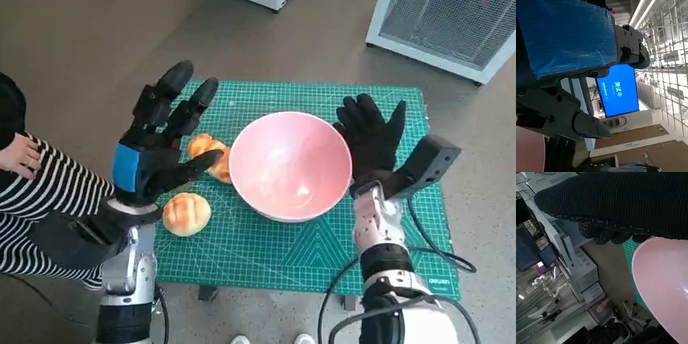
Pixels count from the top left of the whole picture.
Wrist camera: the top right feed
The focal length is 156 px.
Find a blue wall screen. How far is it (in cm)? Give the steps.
Position in the image: (617, 90)
Edges: (599, 94), (636, 86)
Span in the image = √((636 − 599)² + (94 − 86)²) = 38 px
Actual span ≈ 30.7 cm
Distance from the camera = focal length × actual span / span in the image = 156 × 30.7 / 38 = 126.0 cm
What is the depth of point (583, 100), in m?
1.160
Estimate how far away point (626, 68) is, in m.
1.239
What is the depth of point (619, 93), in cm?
129.5
